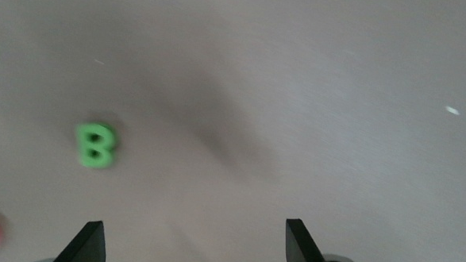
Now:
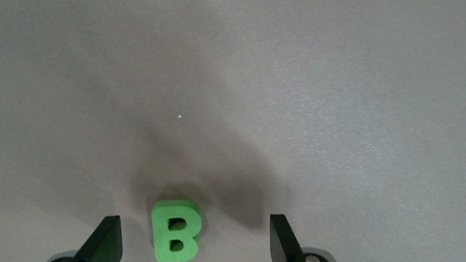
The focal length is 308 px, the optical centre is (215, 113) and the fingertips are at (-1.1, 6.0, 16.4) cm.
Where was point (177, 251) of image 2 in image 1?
[96, 159]
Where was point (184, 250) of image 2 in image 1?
[102, 159]
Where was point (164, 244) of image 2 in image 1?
[86, 152]
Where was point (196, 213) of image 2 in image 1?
[110, 132]
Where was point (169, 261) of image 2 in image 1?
[90, 166]
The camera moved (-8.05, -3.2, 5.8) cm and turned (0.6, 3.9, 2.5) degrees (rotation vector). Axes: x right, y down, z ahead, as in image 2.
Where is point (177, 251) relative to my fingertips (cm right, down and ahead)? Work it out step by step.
Same point in image 1: (96, 159)
Lens distortion: small
Corrected for the turn = (96, 159) rotated by (-0.6, -3.9, -2.5) degrees = (73, 169)
Parallax in x = 73 - 177 = -104 px
Pixels from centre = 73 - 215 = -142 px
Depth = (focal length * move right - pixels from centre * move ahead) / parallax = (308 * (-8.05) - (-142) * 5.8) / (-104) = (-2479.4 - (-823.6)) / (-104) = -1655.8 / (-104) = 15.9 cm
Right of the camera = (x - centre x) * depth / focal length = (177 - 215) * 15.9 / 308 = -2.0 cm
Down from the camera = (y - centre y) * depth / focal length = (251 - 113) * 15.9 / 308 = 7.1 cm
From the fingertips = (right, down, depth) - fingertips = (-2.0, 7.1, 15.9) - (-1.1, 6.0, 16.4) = (-0.9, 1.1, -0.5) cm
Between the fingers? maybe
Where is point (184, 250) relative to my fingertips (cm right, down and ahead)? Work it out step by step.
Same point in image 1: (102, 159)
Lens distortion: small
Corrected for the turn = (102, 159) rotated by (-0.6, -3.9, -2.5) degrees = (80, 169)
Parallax in x = 80 - 184 = -104 px
Pixels from centre = 80 - 215 = -135 px
Depth = (focal length * move right - pixels from centre * move ahead) / parallax = (308 * (-8.05) - (-135) * 5.8) / (-104) = (-2479.4 - (-783)) / (-104) = -1696.4 / (-104) = 16.3 cm
Right of the camera = (x - centre x) * depth / focal length = (184 - 215) * 16.3 / 308 = -1.6 cm
Down from the camera = (y - centre y) * depth / focal length = (250 - 113) * 16.3 / 308 = 7.3 cm
From the fingertips = (right, down, depth) - fingertips = (-1.6, 7.3, 16.3) - (-1.1, 6.0, 16.4) = (-0.5, 1.3, -0.1) cm
Between the fingers? maybe
